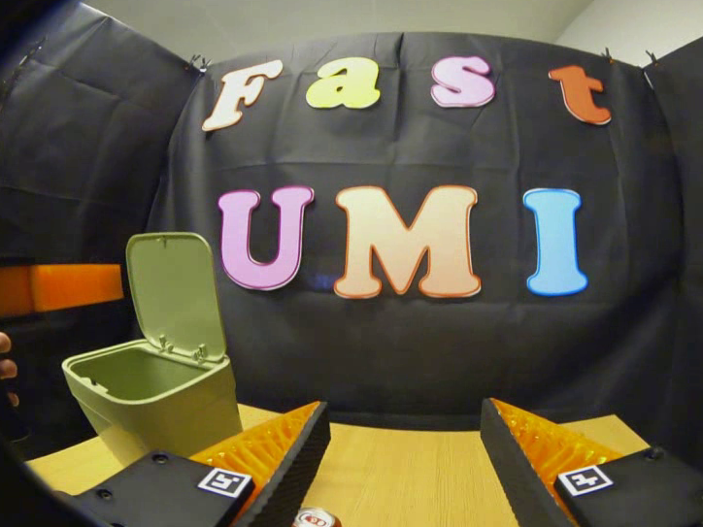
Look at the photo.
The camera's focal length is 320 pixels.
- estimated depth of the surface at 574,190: 62.8 cm.
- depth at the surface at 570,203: 62.7 cm.
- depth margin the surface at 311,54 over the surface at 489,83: 11.2 cm.
